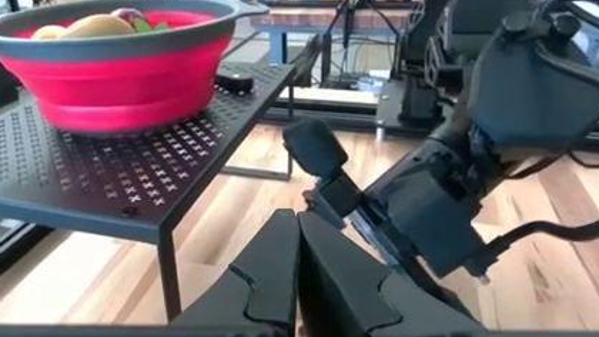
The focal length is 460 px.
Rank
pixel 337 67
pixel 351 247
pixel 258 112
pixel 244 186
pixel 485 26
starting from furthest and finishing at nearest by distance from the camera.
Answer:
pixel 337 67
pixel 244 186
pixel 258 112
pixel 485 26
pixel 351 247

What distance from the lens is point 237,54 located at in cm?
408.7

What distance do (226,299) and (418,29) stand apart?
58.3 centimetres

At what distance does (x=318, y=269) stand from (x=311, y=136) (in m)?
0.223

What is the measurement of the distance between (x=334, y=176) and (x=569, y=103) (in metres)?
0.137

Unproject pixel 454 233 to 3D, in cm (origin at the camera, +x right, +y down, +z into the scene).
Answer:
(9.1, 3.8, 28.5)

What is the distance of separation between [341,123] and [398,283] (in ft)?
2.072

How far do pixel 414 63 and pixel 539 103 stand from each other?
0.389m

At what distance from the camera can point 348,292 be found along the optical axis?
0.069 meters

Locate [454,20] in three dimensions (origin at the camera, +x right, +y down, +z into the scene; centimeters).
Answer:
(11.4, -11.0, 35.3)

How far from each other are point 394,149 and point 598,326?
319mm

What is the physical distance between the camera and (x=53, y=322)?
350 millimetres

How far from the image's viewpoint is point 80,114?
31.0 centimetres

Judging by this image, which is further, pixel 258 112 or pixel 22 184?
pixel 258 112

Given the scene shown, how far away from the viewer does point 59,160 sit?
11.91 inches

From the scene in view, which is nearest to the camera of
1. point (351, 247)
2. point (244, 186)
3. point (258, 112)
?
point (351, 247)

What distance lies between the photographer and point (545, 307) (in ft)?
1.255

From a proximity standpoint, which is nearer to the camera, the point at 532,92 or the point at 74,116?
the point at 532,92

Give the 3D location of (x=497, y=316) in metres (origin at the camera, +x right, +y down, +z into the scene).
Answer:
(0.151, 0.114, 0.373)

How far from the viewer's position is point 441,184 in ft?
1.053

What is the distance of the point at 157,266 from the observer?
1.359ft

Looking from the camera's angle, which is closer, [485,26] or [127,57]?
[127,57]

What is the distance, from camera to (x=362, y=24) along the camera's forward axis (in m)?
1.626
